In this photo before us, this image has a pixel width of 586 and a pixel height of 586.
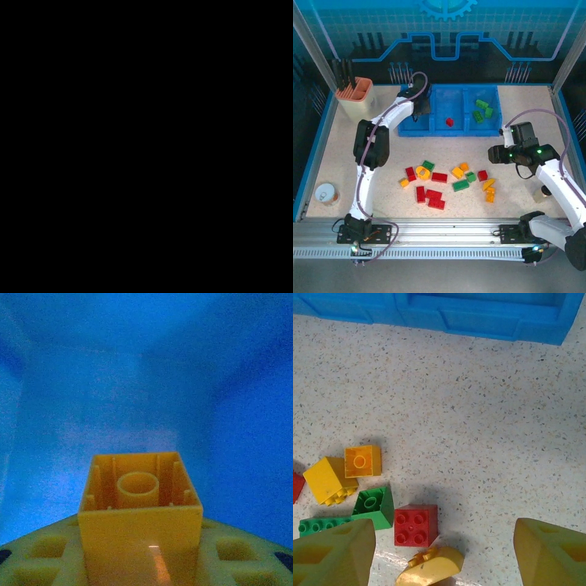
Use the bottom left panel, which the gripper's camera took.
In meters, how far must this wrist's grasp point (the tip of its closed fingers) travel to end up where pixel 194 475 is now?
0.070

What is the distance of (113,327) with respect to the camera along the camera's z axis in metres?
0.137

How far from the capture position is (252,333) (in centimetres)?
12.7

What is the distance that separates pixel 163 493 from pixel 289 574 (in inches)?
2.08

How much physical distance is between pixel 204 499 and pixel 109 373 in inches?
4.02

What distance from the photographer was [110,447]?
15.0 centimetres

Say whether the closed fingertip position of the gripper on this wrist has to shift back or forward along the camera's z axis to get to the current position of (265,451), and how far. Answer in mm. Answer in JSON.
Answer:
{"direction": "forward", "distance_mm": 23}

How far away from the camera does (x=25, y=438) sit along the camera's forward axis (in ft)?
0.474

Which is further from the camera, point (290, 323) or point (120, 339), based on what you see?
point (120, 339)

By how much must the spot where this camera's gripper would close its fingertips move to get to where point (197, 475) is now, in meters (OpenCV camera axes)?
(0.035, -0.011, 0.061)

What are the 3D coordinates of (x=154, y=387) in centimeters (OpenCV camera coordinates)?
(0.5, -3.4, 15.7)

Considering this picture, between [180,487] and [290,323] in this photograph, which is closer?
[180,487]

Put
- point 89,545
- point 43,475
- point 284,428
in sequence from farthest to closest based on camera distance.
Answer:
point 43,475 → point 284,428 → point 89,545

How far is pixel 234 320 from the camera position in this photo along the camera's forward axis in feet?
0.410

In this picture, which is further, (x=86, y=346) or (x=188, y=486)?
(x=86, y=346)

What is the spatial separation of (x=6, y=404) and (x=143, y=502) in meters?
0.104

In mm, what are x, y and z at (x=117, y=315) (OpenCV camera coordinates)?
(-15, -67, 128)

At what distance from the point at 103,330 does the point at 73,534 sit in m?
0.116

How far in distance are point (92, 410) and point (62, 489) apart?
52mm

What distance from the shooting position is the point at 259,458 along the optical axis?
0.119 m

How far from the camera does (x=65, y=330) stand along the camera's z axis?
13.9 cm

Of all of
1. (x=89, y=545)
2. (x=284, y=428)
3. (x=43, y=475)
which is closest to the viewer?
(x=89, y=545)

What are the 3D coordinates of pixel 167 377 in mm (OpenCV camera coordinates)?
(14, -41, 158)

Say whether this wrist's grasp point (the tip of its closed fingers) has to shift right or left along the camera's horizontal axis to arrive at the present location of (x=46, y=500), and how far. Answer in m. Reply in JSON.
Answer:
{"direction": "left", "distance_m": 0.059}

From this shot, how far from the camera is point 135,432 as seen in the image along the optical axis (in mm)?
152

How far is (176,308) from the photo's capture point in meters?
0.119

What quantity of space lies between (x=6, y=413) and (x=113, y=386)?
0.216 feet
